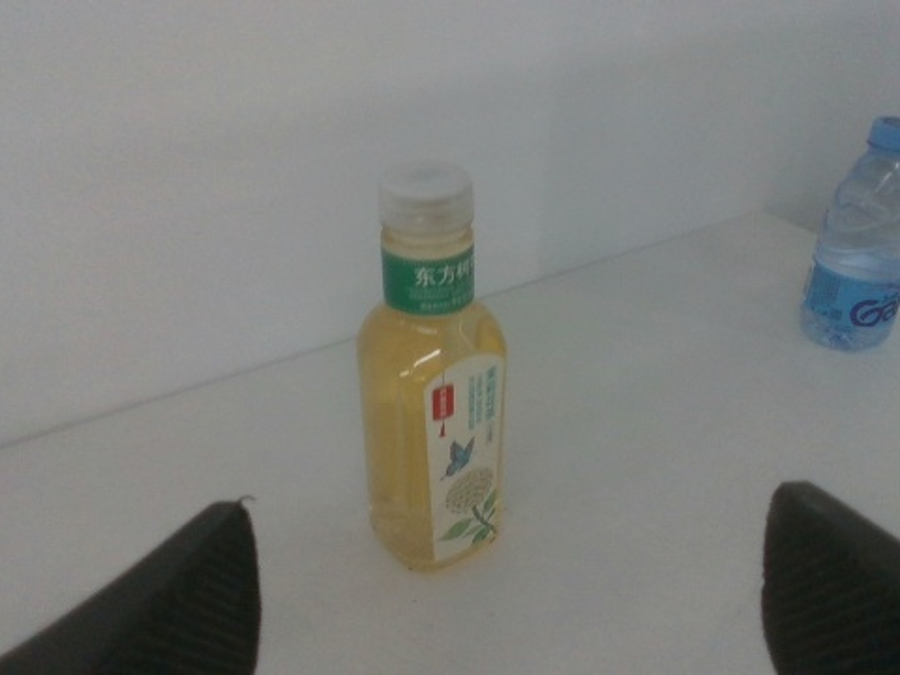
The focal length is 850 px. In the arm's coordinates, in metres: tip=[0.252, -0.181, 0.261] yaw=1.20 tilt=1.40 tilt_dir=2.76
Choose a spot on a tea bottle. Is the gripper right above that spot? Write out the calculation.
Tea bottle: at (435, 392)
Where the gripper would land: below the picture
Offset right in the picture ≈ -0.019 m
Offset up in the picture ≈ 0.222 m
Picture right, in the arm's axes = (cos(yaw), sin(yaw)) = (cos(1.20), sin(1.20)) = (0.362, 0.932)
Picture up, in the arm's axes = (-sin(yaw), cos(yaw)) = (-0.932, 0.362)
Move = offset right × picture right + offset up × picture up = -0.019 × (0.362, 0.932) + 0.222 × (-0.932, 0.362) = (-0.214, 0.063) m
New position = tip + move = (0.252, -0.181) + (-0.214, 0.063) = (0.038, -0.118) m
Distance to move = √((-0.214)² + 0.063²) = 0.223 m
Lined up (within 0.02 m)? 0.223 ≥ 0.02, so no
